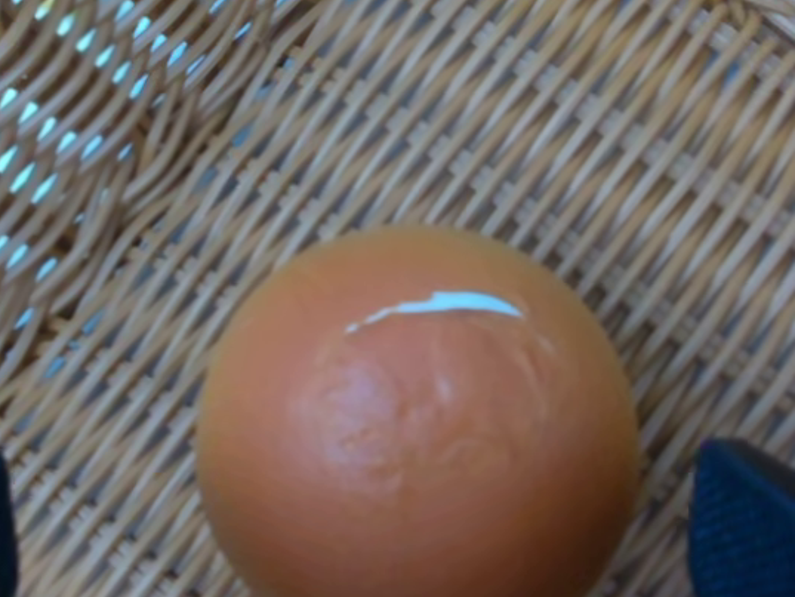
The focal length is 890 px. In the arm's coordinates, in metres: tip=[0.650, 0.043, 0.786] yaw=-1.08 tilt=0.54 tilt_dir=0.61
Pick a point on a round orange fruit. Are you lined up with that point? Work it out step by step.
Round orange fruit: pixel (418, 422)
Where the gripper would land: (354, 494)
Gap right in the picture ~ 0.008 m
Gap up in the picture ~ 0.009 m
Picture right, in the arm's axes = (cos(yaw), sin(yaw)) = (cos(-1.08), sin(-1.08)) = (0.471, -0.882)
Picture up, in the arm's axes = (-sin(yaw), cos(yaw)) = (0.882, 0.471)
Move = gap right * picture right + gap up * picture up = 0.008 * (0.471, -0.882) + 0.009 * (0.882, 0.471) = (0.012, -0.003) m
New position = tip + move = (0.650, 0.043) + (0.012, -0.003) = (0.662, 0.040) m
Length of the move = sqrt(0.012**2 + (-0.003)**2) = 0.012 m
Lined up (within 0.02 m)? 0.012 < 0.02, so yes
